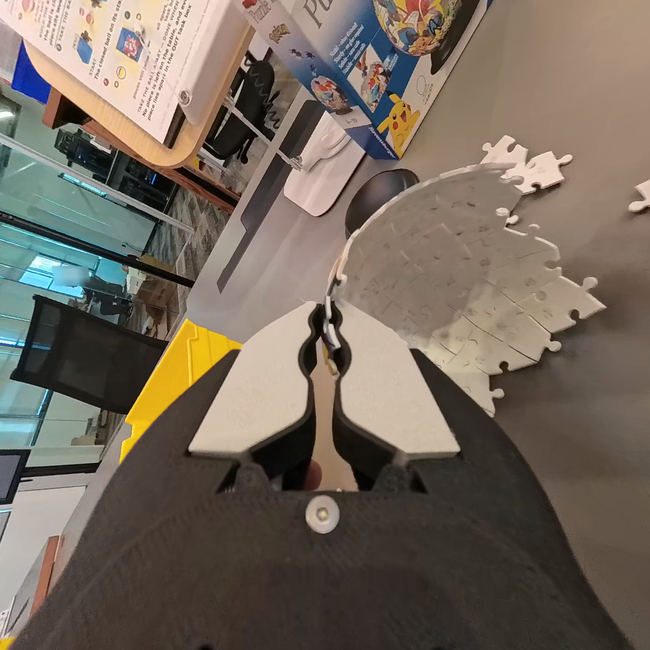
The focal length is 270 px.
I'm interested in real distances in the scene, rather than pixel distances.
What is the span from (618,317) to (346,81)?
251 mm

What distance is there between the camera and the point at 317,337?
0.12 metres

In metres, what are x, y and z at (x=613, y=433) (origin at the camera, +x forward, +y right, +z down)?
(0.129, 0.137, 0.051)

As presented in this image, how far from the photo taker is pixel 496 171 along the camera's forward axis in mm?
115

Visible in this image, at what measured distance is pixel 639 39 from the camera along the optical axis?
0.16 meters

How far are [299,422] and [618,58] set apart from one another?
0.29m

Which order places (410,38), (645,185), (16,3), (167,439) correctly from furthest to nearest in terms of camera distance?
(16,3)
(410,38)
(645,185)
(167,439)

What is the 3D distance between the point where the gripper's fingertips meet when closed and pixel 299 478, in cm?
17.3

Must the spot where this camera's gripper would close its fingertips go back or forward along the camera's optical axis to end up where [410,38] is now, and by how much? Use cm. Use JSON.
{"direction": "forward", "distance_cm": 9.0}

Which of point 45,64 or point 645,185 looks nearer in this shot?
point 645,185

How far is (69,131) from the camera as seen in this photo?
451.5 cm

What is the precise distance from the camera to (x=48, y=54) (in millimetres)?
292

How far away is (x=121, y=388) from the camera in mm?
1103

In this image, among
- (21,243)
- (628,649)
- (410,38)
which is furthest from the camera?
(21,243)

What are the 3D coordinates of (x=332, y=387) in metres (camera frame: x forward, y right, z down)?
(0.265, 0.008, 0.061)

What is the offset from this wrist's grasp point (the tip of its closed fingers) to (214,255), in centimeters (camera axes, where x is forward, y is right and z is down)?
(50.8, -26.5, -15.5)

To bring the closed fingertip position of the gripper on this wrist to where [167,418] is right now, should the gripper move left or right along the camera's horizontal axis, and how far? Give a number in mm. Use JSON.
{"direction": "left", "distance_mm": 41}

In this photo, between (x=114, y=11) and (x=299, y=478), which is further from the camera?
(x=114, y=11)

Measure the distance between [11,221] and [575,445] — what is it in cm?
200.7

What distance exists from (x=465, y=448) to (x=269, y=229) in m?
0.47

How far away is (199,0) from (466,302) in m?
0.36

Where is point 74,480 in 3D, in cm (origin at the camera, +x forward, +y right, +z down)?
(388.0, -356.2, 220.9)

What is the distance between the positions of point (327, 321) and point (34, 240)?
703.6 centimetres

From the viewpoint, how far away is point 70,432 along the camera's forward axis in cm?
424.5

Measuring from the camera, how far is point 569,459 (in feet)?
0.45

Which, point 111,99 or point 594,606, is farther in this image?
point 111,99

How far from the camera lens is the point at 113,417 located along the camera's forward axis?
434.0 centimetres
